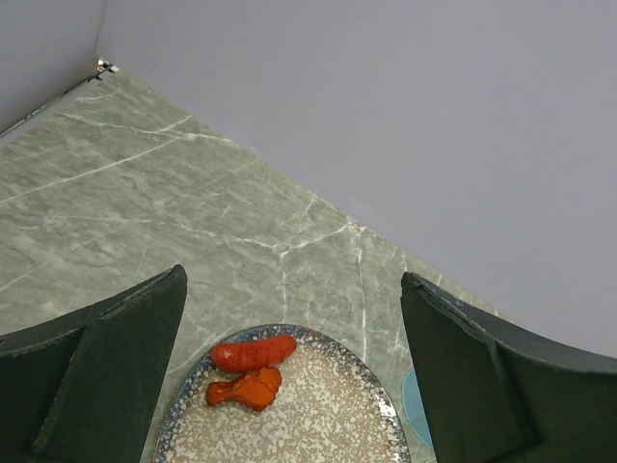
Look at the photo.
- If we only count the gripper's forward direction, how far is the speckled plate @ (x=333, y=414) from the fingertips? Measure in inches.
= 1.1
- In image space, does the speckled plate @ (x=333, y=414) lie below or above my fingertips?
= below
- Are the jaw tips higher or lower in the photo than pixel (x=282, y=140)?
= lower
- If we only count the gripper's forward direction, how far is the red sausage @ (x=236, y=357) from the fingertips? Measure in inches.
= 2.1
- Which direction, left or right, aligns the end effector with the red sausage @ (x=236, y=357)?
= left
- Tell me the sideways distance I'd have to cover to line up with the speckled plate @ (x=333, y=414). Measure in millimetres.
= 34 to the right
